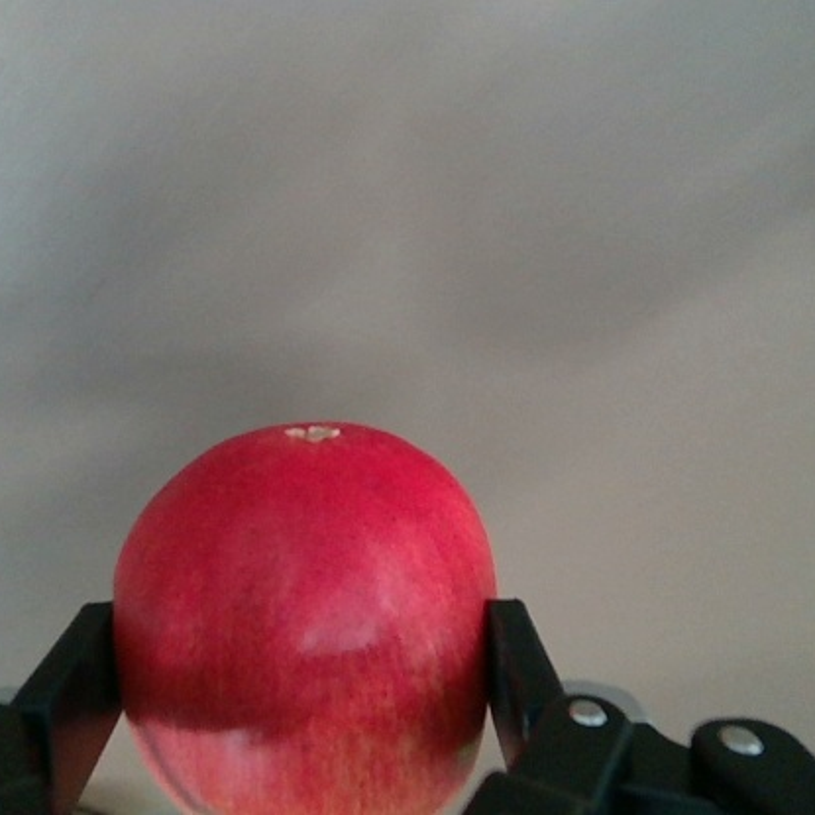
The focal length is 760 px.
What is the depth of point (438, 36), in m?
0.215
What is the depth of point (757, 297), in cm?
25.3
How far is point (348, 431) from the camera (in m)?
0.152
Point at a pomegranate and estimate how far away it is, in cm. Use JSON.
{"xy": [303, 580], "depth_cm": 12.1}
